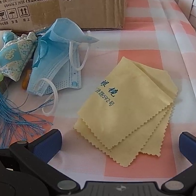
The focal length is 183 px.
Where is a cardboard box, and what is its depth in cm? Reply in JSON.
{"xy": [59, 3], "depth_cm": 24.2}
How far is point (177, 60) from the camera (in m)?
0.229
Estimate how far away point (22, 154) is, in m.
0.072
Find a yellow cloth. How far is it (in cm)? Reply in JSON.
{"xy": [127, 103], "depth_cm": 16.3}
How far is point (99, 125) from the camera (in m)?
0.149
